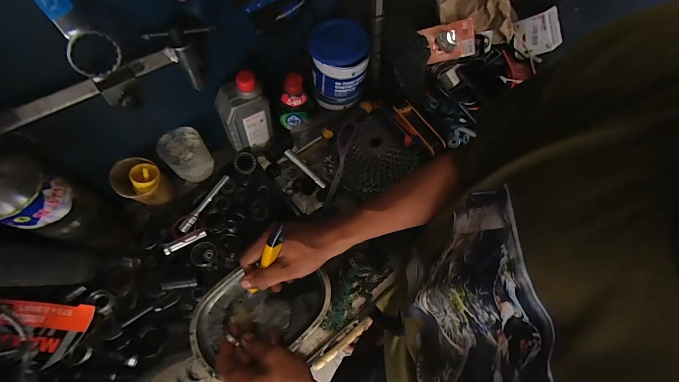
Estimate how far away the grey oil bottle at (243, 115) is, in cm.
56.0
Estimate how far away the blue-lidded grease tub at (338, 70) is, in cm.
57.6
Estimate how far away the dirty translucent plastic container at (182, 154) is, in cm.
55.9
